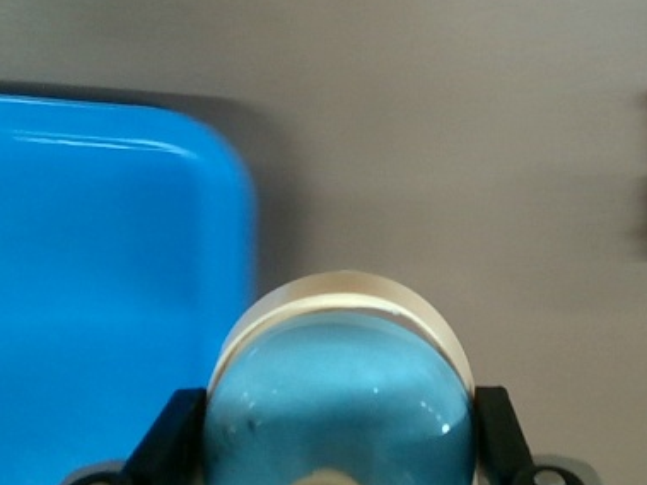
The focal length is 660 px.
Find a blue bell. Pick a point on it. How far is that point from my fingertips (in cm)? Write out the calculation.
Where the fingertips would meet: at (339, 414), depth ≈ 16.4 cm
Blue bell: at (338, 434), depth ≈ 12.3 cm
Forward = object depth − fingertip depth = 12.3 − 16.4 = -4.1 cm
Right of the fingertips ≈ 0.3 cm
Down from the fingertips ≈ -1.1 cm
Total distance = √(forward² + right² + down²) = √((-4.1)² + 0.3² + (-1.1)²) = 4.3 cm
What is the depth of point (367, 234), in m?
0.28
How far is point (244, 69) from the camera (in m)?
0.26
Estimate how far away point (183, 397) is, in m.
0.15
